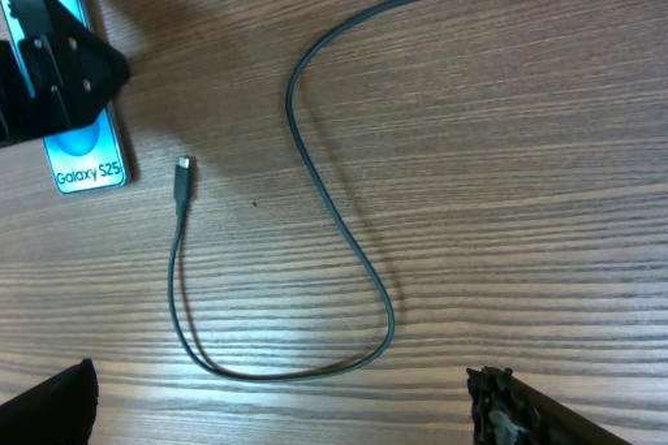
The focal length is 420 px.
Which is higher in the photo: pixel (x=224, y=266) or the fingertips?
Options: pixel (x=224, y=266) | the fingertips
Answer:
pixel (x=224, y=266)
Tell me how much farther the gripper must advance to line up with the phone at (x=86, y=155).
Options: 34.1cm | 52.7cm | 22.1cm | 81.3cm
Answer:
22.1cm
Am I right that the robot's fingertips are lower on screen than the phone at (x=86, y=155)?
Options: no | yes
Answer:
yes
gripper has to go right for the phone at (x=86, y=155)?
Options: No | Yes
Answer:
No
